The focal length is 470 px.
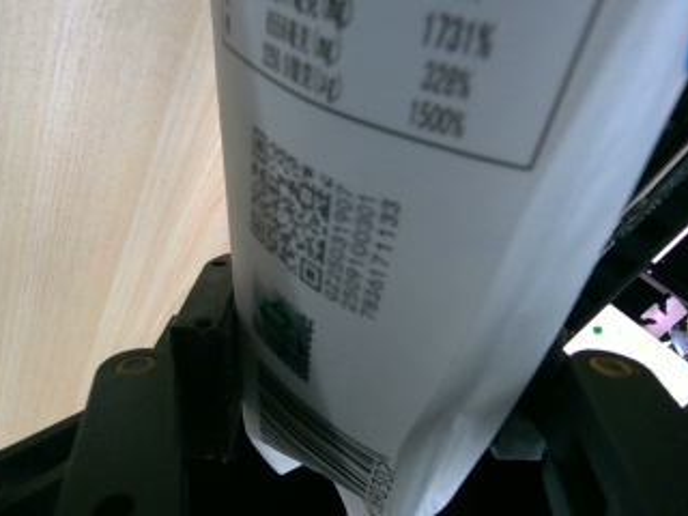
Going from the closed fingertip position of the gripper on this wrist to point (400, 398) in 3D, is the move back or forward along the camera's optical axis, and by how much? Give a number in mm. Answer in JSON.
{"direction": "back", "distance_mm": 44}

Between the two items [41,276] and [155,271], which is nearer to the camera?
[41,276]

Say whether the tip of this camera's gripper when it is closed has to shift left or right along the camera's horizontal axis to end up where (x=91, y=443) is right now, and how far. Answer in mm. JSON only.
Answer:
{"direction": "left", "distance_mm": 29}

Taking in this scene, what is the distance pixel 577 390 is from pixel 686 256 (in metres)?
2.872

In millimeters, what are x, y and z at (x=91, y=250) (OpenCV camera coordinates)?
(-134, -4, 235)

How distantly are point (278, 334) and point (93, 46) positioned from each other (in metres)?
0.159

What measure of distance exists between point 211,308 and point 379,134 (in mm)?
46

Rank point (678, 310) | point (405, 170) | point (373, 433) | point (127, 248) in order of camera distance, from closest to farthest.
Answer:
point (405, 170) < point (373, 433) < point (127, 248) < point (678, 310)

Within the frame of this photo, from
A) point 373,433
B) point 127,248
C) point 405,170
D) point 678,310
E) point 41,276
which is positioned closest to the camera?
point 405,170

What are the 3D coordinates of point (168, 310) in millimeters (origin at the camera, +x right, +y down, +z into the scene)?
(-125, 37, 322)

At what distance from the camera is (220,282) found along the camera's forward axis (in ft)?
0.292

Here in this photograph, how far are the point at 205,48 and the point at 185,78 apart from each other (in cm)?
1.6

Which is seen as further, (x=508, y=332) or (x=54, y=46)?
(x=54, y=46)

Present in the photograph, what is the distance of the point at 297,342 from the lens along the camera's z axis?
73 mm

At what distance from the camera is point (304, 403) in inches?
3.06

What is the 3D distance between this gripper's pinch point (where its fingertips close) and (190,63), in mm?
149

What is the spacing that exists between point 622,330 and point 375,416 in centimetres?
263.4

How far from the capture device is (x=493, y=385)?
0.069 m

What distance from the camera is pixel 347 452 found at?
78mm

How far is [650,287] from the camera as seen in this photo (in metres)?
2.395

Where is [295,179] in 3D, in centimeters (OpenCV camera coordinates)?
(-0.6, -1.0, 5.9)

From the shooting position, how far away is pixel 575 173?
5.0 cm

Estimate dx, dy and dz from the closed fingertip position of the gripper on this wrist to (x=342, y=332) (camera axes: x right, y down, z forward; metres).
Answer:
(0.001, 0.004, -0.046)

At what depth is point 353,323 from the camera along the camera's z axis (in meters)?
0.066

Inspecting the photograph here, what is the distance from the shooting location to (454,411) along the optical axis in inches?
2.72

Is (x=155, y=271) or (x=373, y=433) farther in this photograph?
(x=155, y=271)

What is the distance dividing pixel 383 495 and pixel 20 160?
0.188m
